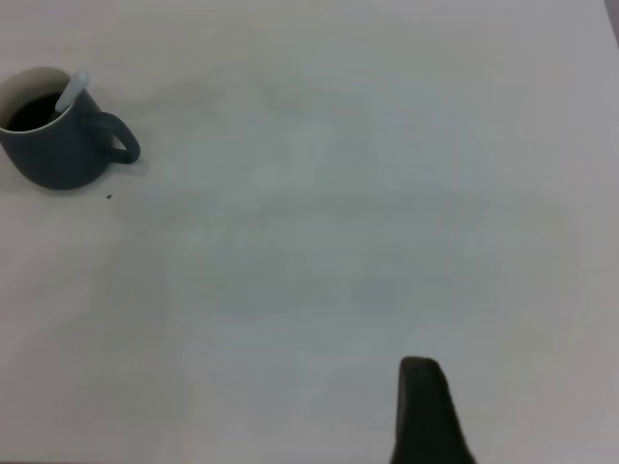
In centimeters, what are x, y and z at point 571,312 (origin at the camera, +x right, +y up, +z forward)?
(20.2, -5.7, 45.0)

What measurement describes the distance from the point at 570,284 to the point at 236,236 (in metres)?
0.267

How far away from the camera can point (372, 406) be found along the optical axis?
419mm

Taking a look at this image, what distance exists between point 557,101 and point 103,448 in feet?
1.574

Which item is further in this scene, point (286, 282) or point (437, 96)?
point (437, 96)

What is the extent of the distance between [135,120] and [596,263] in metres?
0.415

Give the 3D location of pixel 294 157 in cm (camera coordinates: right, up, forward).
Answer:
(-0.9, 7.2, 52.5)

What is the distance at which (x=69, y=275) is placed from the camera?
475 millimetres

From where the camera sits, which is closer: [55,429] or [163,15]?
[55,429]

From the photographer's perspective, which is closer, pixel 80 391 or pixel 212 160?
pixel 80 391

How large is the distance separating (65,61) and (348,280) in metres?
0.363

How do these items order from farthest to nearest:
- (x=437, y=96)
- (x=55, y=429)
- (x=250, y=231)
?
(x=437, y=96) → (x=250, y=231) → (x=55, y=429)

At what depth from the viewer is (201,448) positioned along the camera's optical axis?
1.341 feet

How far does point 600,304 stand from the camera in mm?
452

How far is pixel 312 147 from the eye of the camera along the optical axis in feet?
1.736

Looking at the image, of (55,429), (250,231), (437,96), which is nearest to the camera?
(55,429)

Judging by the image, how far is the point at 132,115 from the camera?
552 mm

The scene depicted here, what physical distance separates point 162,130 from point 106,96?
0.236 ft

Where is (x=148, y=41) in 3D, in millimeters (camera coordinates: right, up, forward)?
(-157, 198, 597)

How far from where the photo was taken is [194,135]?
1.768 ft

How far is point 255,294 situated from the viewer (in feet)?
1.518

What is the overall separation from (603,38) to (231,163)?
387 millimetres

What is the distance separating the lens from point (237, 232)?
0.490m
